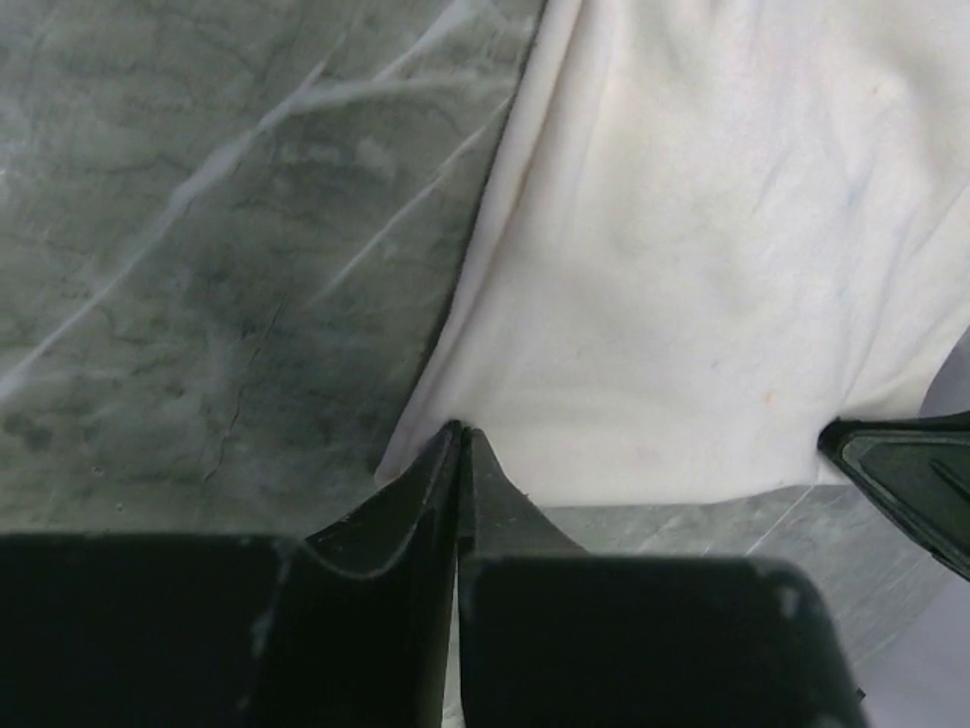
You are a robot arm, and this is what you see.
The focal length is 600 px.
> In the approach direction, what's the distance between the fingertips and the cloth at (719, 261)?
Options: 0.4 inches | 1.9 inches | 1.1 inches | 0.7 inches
1.9 inches
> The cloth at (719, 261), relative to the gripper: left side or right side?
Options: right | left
right
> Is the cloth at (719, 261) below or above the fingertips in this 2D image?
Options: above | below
above
